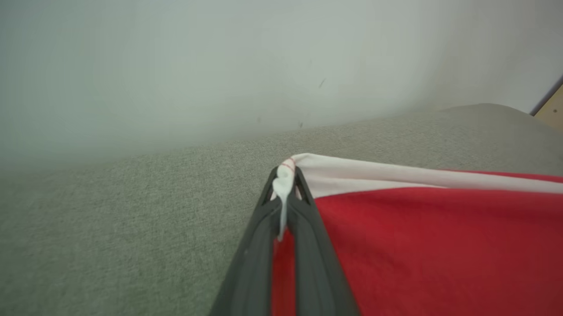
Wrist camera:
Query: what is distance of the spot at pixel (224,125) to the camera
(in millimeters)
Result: 315 millimeters, roughly.
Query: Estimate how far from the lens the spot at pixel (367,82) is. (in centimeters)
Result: Estimated at 37.4 centimeters.
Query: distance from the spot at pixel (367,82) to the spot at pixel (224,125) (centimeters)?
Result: 25.5 centimeters
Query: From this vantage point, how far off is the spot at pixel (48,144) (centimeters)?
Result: Looks like 23.7 centimeters.
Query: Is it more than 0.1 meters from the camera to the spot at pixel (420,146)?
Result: Yes
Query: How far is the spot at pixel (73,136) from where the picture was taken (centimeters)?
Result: It's 24.4 centimeters away.
